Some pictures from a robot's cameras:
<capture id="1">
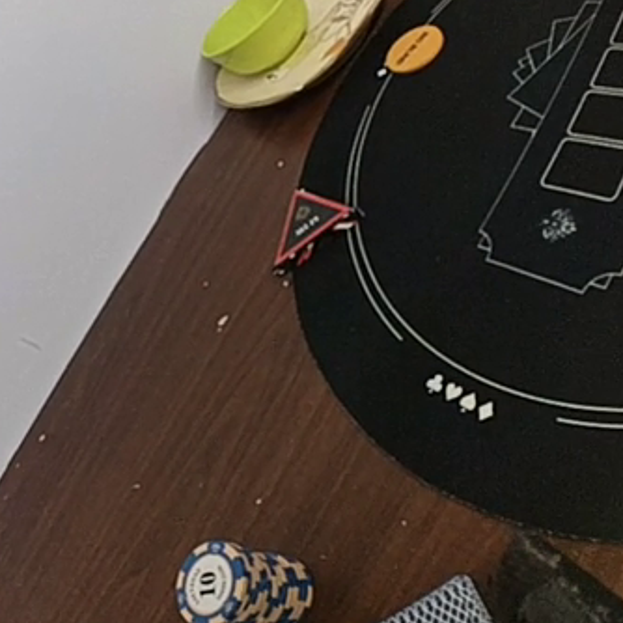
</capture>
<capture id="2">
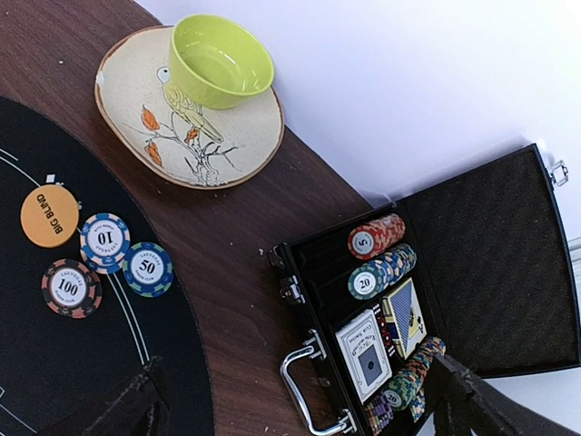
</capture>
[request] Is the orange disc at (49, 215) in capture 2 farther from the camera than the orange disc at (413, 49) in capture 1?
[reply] no
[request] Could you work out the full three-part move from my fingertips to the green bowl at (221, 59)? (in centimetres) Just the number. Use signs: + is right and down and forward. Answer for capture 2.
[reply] (-8.4, -12.2, +28.4)
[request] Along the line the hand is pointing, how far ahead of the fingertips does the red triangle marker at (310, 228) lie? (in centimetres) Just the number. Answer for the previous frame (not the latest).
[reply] 30.9
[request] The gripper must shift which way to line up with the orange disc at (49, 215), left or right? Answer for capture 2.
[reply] left
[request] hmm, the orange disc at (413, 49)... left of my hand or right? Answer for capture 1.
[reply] right
